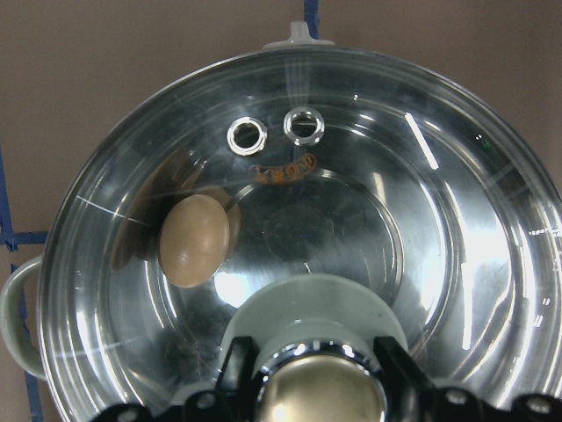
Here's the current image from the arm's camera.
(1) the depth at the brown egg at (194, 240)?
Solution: 9.4 in
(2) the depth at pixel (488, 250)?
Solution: 8.9 in
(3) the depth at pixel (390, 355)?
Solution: 5.5 in
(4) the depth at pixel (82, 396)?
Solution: 7.5 in
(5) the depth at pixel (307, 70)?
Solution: 7.5 in
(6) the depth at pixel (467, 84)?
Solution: 11.5 in
